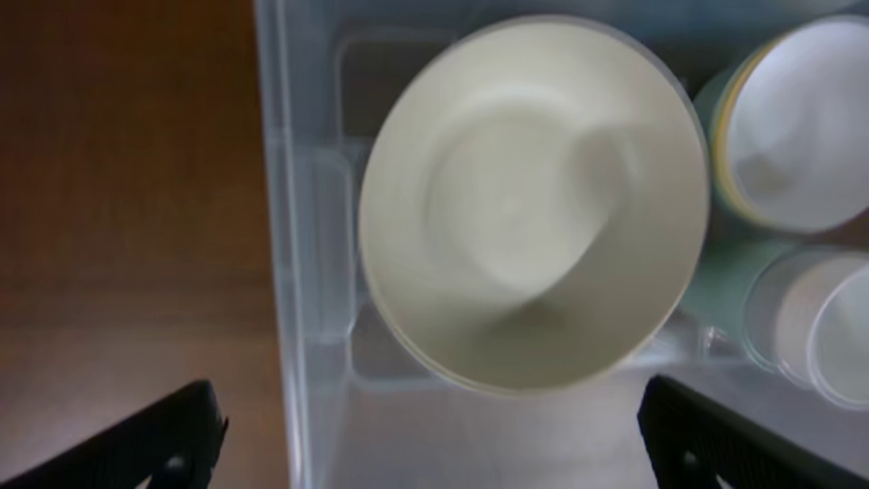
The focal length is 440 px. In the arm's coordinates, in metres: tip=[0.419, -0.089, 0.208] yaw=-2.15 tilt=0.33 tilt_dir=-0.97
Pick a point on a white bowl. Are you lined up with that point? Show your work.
White bowl: at (535, 203)
Going straight down, the gripper lands at: (398, 264)
Offset right in the image ≈ 0.089 m
Offset up in the image ≈ 0.033 m
Image right, in the arm's axes = (cos(yaw), sin(yaw)) = (cos(-2.15), sin(-2.15)) = (-0.547, -0.837)
Image up, in the arm's axes = (-sin(yaw), cos(yaw)) = (0.837, -0.547)
Move = offset right × image right + offset up × image up = 0.089 × (-0.547, -0.837) + 0.033 × (0.837, -0.547) = (-0.021, -0.093) m
New position = tip + move = (0.419, -0.089) + (-0.021, -0.093) = (0.398, -0.182) m
Distance to move = √((-0.021)² + (-0.093)²) = 0.095 m
Lined up (within 0.02 m)? 0.095 ≥ 0.02, so no
